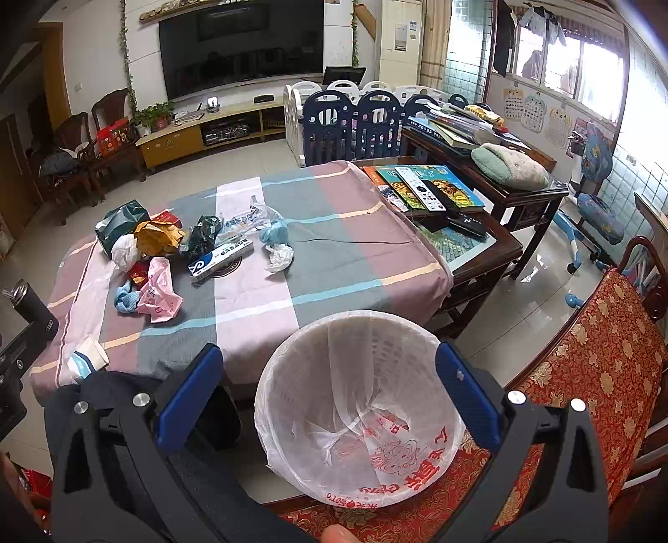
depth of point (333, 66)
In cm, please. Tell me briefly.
The camera sees point (333, 66) at a depth of 206.8 centimetres.
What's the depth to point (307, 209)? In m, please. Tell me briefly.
Relative to the camera, point (307, 209) sits at a depth of 0.584 metres.
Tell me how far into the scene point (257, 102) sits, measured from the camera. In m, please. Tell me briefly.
From the lens, point (257, 102) is about 2.074 metres away.
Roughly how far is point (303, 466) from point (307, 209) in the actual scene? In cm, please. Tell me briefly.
The real-world distance between point (303, 466) and point (307, 209) is approximately 51.2 centimetres.
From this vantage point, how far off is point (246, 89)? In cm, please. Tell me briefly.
Point (246, 89) is at a depth of 206.6 centimetres.
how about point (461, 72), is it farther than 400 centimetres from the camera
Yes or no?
no
